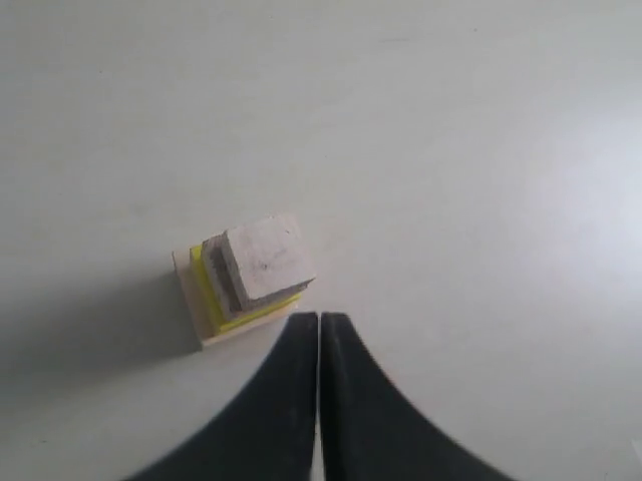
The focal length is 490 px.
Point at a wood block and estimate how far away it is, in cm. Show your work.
Location: (266, 256)
Edge pixels: (229, 273), (304, 246)
Size in the image = √((304 − 229)² + (273 − 246)²) = 80 px
Actual size ≈ 4.3 cm
Depth = focal length × actual size / size in the image = 490 × 4.3 / 80 = 26.3 cm
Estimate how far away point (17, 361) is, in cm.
41.8
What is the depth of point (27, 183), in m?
0.46
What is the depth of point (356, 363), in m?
0.09
